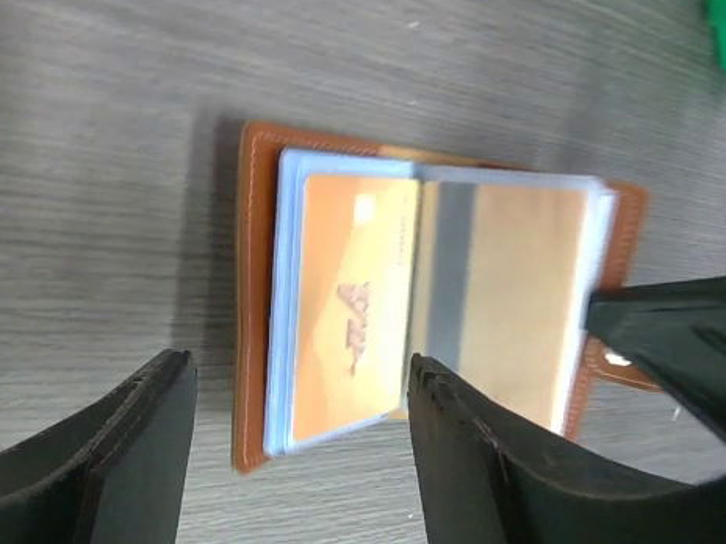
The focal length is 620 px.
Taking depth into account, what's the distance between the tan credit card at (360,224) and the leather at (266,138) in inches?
They're about 1.6 inches apart.
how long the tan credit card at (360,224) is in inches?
Around 3.3 inches long.
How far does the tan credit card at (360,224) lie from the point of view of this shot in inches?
Around 7.8 inches.
